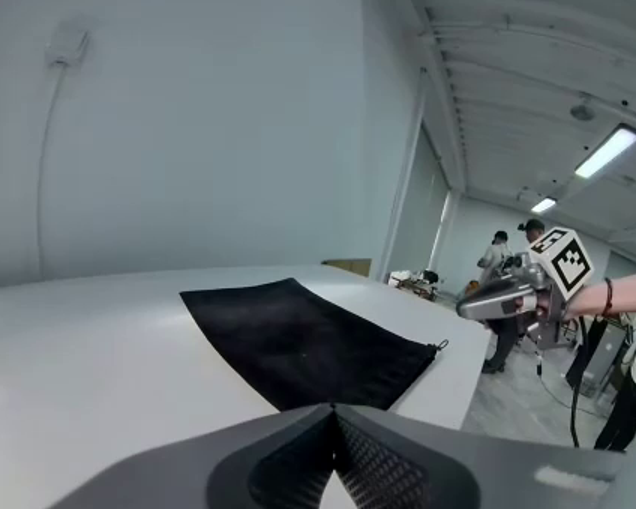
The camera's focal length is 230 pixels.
Prompt: From this vantage point, how far off is the bag at pixel x=305, y=347 (meters)? Roughly is fine.
Response: 0.3 meters

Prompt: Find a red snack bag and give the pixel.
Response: I don't see the red snack bag anywhere in the frame.

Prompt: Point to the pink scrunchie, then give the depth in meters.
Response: The camera can't see the pink scrunchie from here.

Prompt: Estimate how far from the lens point x=527, y=185 is. Report lengths in meters. Roughly is fine.
Response: 3.3 meters

Prompt: Of point x=411, y=337 and point x=396, y=221, which sits deeper in the scene?
Response: Point x=396, y=221

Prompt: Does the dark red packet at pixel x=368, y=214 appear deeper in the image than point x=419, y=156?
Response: The camera can't see the dark red packet from here.

